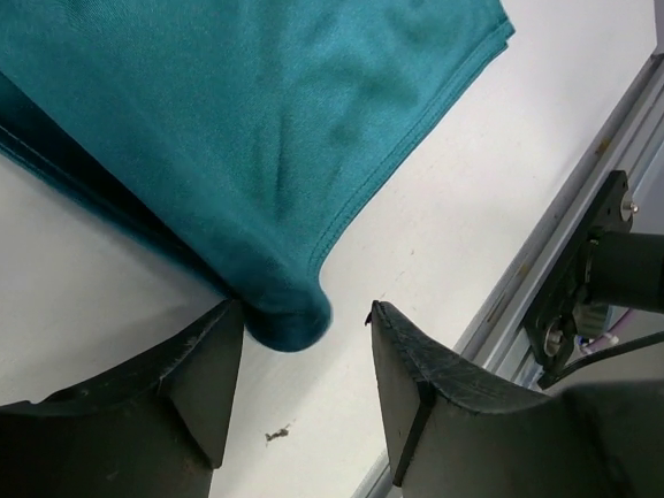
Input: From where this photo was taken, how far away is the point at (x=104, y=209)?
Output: Depth: 5.4 inches.
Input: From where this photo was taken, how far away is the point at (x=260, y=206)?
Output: Depth: 6.9 inches.
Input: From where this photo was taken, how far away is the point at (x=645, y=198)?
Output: Depth: 19.3 inches.
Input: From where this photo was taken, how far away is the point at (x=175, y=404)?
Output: Depth: 3.1 inches.
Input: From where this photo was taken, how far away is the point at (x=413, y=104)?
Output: Depth: 8.9 inches.
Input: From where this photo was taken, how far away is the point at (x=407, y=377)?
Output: Depth: 3.3 inches.
